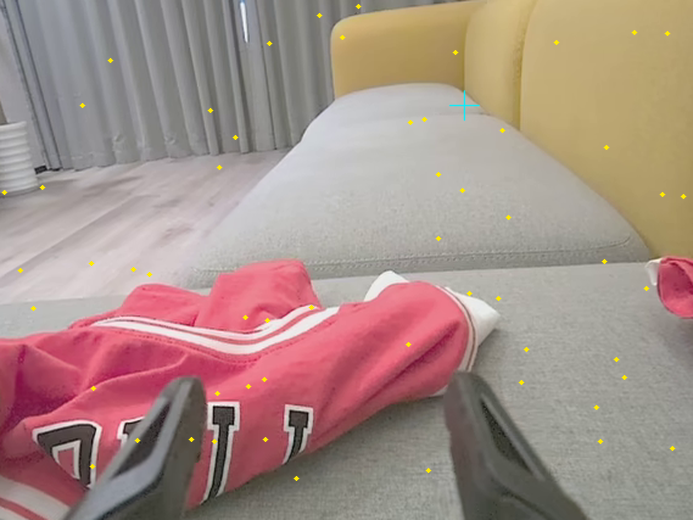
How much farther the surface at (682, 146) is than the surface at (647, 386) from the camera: 36.8 centimeters.
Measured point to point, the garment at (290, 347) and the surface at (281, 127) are 369.9 centimeters apart.
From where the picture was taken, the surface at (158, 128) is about 391.3 centimeters away.
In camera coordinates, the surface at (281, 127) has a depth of 385.6 centimeters.
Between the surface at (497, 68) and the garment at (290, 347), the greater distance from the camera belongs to the surface at (497, 68).
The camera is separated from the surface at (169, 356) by 26.3 centimeters.
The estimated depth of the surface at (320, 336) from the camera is 27.9 centimeters.
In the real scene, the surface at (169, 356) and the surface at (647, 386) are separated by 24.0 centimeters, point to point.
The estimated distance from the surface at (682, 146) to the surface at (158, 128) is 366.0 centimeters.
